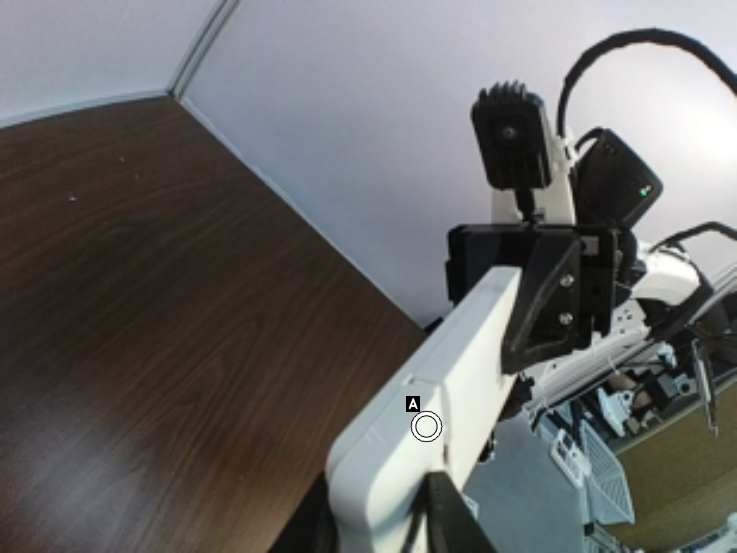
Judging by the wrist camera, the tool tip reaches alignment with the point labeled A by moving up.
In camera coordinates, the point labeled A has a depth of 85mm.
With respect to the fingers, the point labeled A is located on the right.
